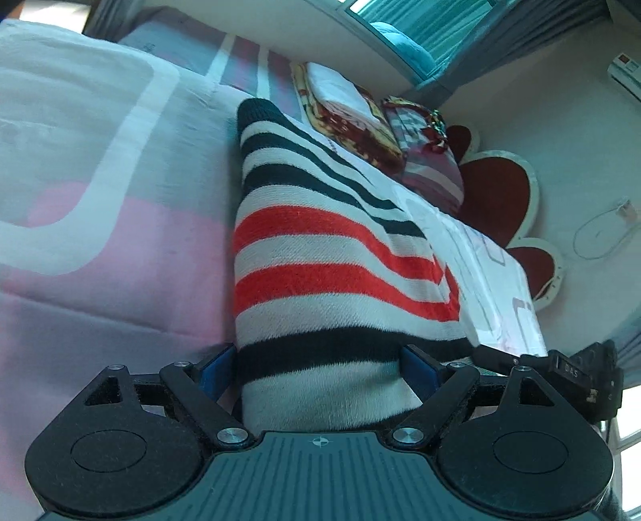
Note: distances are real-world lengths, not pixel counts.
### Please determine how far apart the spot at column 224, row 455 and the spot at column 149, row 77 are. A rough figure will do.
11 in

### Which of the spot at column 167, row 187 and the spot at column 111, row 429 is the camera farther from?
The spot at column 167, row 187

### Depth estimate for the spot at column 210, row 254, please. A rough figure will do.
7 in

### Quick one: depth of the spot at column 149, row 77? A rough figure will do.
7 in

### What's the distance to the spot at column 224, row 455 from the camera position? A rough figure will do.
2 in

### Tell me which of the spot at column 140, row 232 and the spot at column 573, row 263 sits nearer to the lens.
The spot at column 140, row 232

